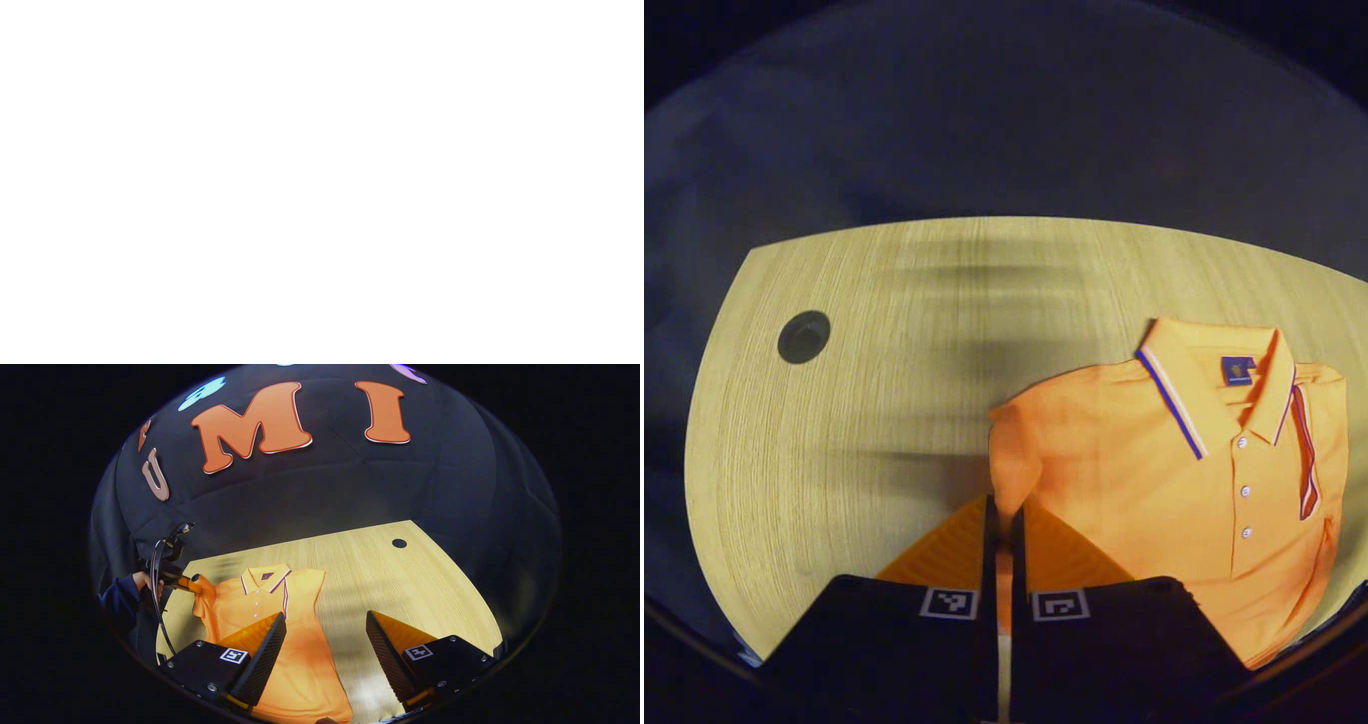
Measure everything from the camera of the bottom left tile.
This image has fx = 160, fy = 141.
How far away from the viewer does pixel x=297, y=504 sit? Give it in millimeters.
489 millimeters.
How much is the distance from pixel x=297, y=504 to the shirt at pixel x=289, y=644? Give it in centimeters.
44.0 centimeters.
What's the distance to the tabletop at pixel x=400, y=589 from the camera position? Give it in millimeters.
357 millimeters.
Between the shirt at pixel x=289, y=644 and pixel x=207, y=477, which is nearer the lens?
The shirt at pixel x=289, y=644.
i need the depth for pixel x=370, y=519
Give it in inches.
22.4 inches.
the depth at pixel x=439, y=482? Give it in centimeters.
43.7 centimeters.
